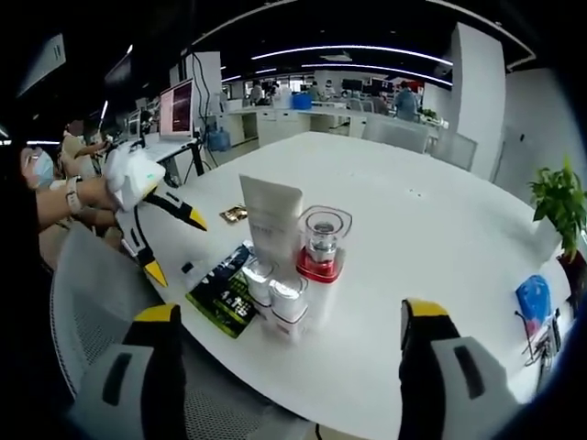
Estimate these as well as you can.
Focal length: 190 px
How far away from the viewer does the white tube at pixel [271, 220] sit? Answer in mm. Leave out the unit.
157

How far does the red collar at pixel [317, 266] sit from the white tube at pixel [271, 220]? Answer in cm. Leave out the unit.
5.3

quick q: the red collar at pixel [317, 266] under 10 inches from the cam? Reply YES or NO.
YES

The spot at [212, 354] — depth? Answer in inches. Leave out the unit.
7.4

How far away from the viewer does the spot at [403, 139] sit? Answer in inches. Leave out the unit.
37.7

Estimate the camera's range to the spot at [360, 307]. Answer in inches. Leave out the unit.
9.5

